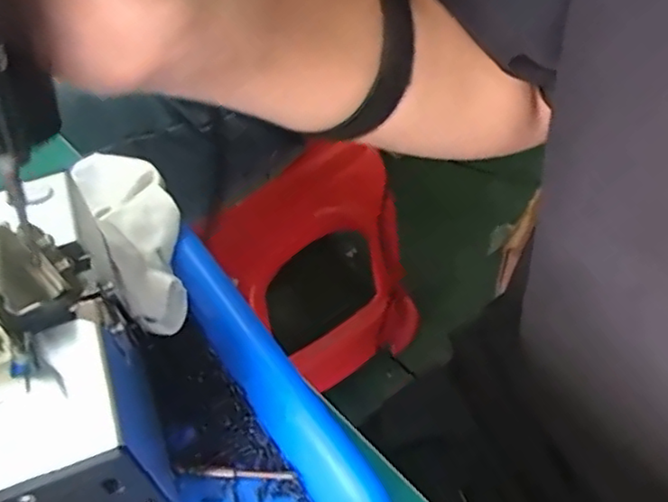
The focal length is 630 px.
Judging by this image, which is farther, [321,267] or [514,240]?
[321,267]

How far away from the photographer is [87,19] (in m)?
0.159

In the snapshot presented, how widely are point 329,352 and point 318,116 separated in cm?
71.1

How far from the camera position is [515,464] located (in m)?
0.407

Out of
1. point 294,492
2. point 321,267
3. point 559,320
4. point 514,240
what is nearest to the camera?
point 294,492

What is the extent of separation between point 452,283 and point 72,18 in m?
1.147

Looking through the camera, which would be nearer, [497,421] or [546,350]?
[546,350]

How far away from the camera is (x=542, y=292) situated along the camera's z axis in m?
0.327

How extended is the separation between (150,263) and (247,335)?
2.26 inches

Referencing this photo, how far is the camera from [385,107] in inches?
10.54

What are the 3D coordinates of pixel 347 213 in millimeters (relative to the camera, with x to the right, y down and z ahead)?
(18, -47, 791)

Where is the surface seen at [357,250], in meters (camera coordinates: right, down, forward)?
(0.046, -0.001, 1.265)

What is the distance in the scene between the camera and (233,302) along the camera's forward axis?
0.294 metres

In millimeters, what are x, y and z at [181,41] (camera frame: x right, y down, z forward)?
(-43, -59, 178)

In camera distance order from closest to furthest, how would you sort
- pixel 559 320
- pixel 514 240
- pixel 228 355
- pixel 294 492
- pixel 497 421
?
pixel 294 492 → pixel 228 355 → pixel 559 320 → pixel 497 421 → pixel 514 240

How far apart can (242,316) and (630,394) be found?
0.182 meters

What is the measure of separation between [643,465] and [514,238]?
0.671m

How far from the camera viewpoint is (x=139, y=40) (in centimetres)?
17.0

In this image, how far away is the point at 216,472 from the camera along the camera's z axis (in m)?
0.251

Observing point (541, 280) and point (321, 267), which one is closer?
point (541, 280)

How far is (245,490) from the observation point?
249mm

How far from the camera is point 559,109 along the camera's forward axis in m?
0.291

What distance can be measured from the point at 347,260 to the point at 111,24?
111.3cm
